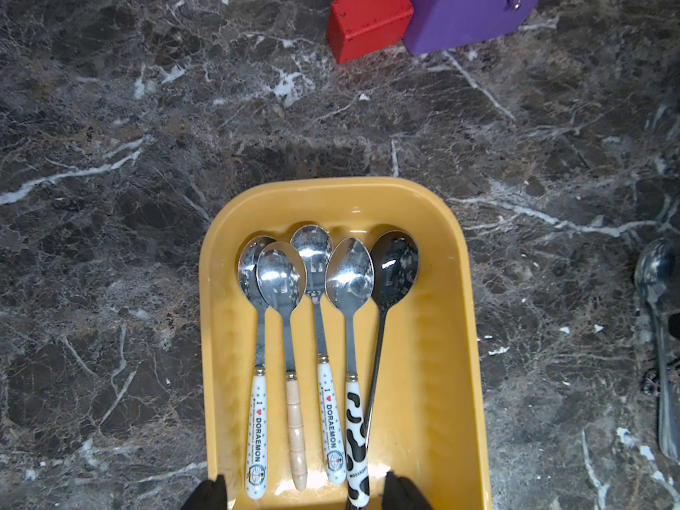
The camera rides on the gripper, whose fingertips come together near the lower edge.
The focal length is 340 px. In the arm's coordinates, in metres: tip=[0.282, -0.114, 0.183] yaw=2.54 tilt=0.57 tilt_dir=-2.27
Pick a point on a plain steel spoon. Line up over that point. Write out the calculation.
Plain steel spoon: pixel (656, 262)
Spot straight below the gripper: (286, 393)
Offset right in the picture ≈ 0.311 m
Offset up in the picture ≈ 0.095 m
Picture right, in the arm's axes = (cos(yaw), sin(yaw)) = (cos(2.54), sin(2.54)) = (-0.824, 0.566)
Picture up, in the arm's axes = (-sin(yaw), cos(yaw)) = (-0.566, -0.824)
Move = offset right · picture right + offset up · picture up = 0.311 · (-0.824, 0.566) + 0.095 · (-0.566, -0.824) = (-0.310, 0.098) m
Target = tip + move = (0.282, -0.114) + (-0.310, 0.098) = (-0.028, -0.016) m
Distance to move = √((-0.310)² + 0.098²) = 0.325 m
Lined up before moving (within 0.02 m)? 0.325 ≥ 0.02, so no
